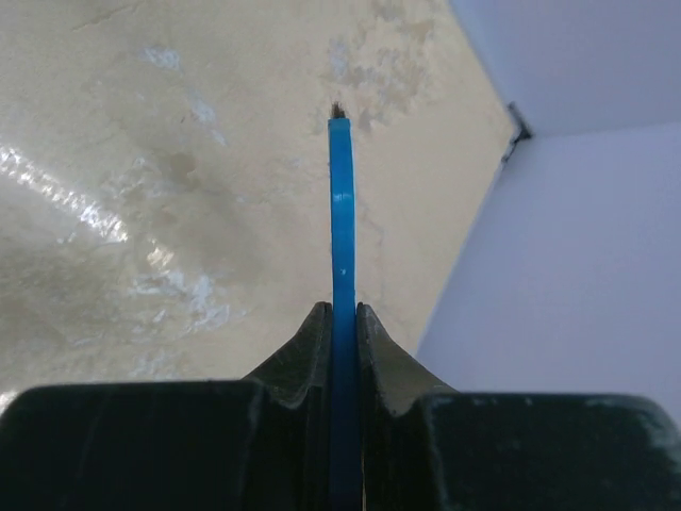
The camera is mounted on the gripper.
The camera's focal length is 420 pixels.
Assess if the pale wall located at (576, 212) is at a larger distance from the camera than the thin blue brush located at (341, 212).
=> Yes
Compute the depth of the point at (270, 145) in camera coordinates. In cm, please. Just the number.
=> 30.0
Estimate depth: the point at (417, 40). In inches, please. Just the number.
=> 15.2
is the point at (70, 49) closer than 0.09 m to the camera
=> No
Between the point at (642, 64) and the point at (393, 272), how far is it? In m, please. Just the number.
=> 0.315
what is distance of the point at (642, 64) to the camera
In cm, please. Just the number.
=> 40.1
